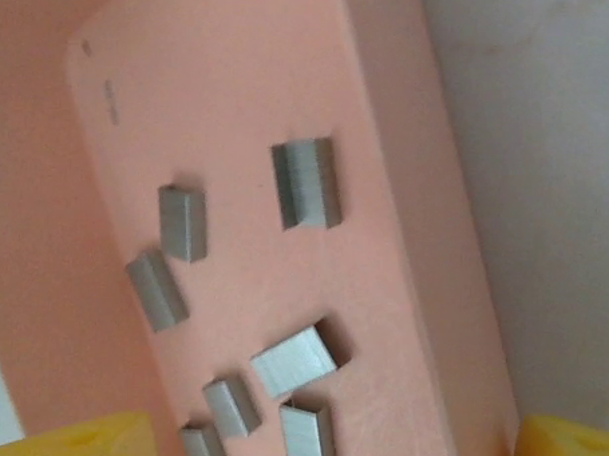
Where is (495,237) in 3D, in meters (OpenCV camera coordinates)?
(0.037, 0.002, 0.100)

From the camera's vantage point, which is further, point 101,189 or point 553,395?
point 101,189

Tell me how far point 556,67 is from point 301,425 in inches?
3.93

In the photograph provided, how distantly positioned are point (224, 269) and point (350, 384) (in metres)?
0.046

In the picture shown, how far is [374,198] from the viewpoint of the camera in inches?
4.41

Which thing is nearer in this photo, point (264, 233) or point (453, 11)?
point (453, 11)

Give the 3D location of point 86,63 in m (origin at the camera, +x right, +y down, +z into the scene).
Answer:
(-0.064, -0.049, 0.160)

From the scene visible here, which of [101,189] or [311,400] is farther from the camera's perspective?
[101,189]

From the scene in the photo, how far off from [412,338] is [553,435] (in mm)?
40

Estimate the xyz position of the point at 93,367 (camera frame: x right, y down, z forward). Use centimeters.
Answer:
(-6.5, 4.3, 16.3)

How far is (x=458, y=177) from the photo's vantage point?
0.094m

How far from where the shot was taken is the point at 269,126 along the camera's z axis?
124 mm

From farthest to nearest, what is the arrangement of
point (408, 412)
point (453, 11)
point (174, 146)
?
point (174, 146), point (408, 412), point (453, 11)

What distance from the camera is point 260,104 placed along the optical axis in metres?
0.124

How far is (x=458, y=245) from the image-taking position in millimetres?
89

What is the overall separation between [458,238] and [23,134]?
13.2 cm

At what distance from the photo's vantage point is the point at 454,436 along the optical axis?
7.6cm

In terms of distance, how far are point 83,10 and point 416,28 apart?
102mm

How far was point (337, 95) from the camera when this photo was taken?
111mm

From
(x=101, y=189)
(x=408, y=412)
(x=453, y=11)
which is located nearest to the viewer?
(x=453, y=11)

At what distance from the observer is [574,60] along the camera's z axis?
0.281ft

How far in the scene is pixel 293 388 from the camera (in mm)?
132
